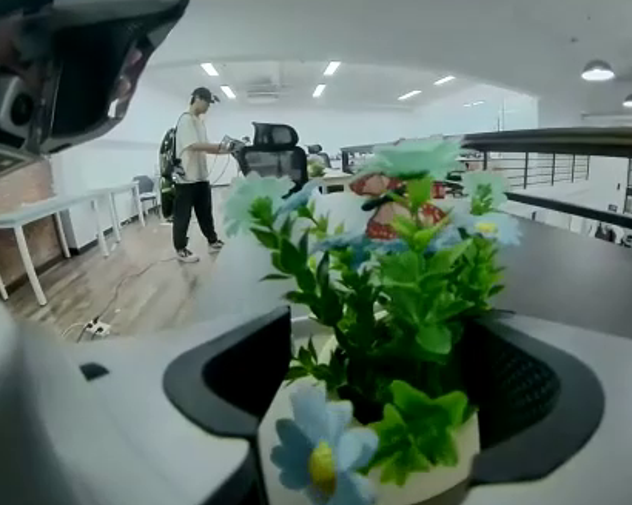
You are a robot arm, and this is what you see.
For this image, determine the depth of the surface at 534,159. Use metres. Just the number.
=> 3.24
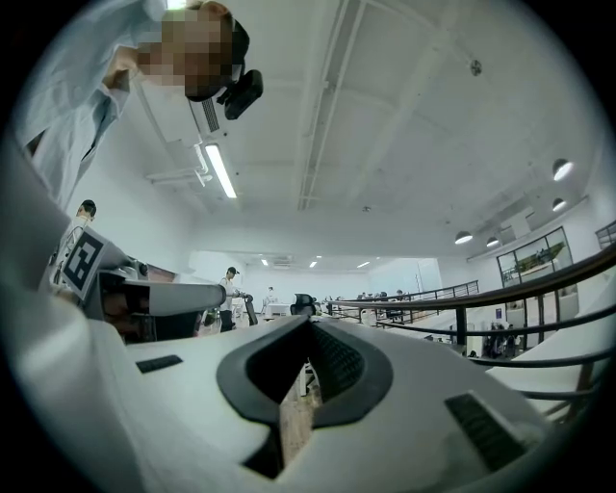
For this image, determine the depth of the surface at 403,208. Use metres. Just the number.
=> 3.98
